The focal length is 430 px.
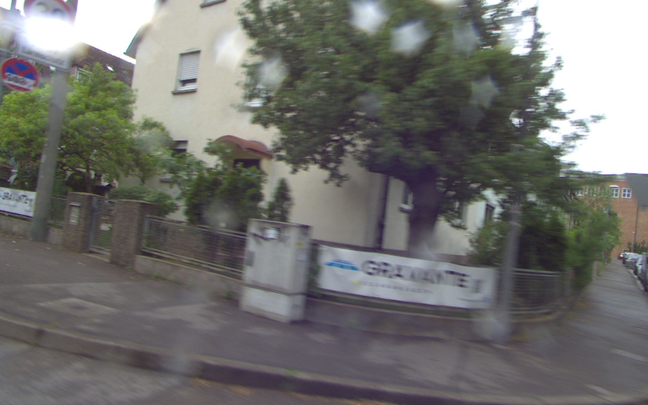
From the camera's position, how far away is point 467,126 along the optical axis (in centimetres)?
573

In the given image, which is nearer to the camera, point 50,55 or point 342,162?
point 50,55

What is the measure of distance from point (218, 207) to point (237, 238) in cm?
57

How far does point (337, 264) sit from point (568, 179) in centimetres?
353

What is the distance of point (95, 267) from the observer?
7.42m

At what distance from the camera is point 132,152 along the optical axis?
12.8 m

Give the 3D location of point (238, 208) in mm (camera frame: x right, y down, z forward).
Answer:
(-1313, 95, 6712)

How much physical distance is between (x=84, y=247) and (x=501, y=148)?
26.8 ft

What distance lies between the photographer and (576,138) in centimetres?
663

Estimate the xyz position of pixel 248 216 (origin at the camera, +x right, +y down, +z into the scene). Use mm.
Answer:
(-1128, 207, 6514)

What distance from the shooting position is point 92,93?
1156 cm

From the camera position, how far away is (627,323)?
9.00 metres

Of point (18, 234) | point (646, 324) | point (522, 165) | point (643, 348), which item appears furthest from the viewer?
point (18, 234)

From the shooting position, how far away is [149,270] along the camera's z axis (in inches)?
295

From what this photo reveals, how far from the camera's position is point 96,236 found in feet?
29.6

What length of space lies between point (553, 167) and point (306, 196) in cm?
568

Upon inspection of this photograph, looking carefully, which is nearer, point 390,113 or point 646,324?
point 390,113

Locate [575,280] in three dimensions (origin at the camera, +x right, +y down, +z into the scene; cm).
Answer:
(648, 192, 1045)

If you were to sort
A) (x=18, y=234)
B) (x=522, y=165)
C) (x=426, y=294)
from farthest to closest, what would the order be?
(x=18, y=234) → (x=426, y=294) → (x=522, y=165)

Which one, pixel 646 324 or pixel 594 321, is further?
pixel 646 324

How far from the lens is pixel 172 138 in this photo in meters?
13.8

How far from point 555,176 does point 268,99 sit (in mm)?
4563

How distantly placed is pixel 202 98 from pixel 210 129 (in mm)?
1054
